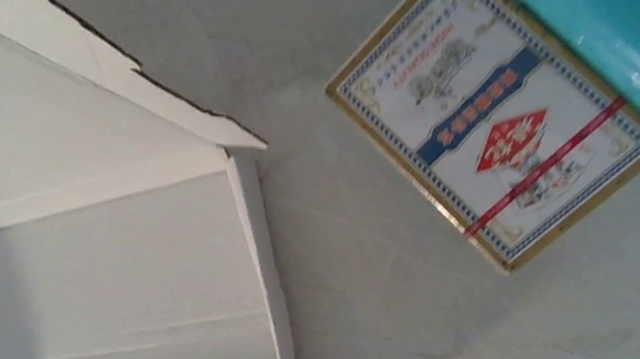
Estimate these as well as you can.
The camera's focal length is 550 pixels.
In photo terms, if a rope tied to the paper box @ (462,88) is pulled rightwards, does the paper box @ (462,88) move away from the centre or toward the centre? away from the centre
Pushed sideways the long way to the frame's border, which border does the paper box @ (462,88) hit, right or left? left
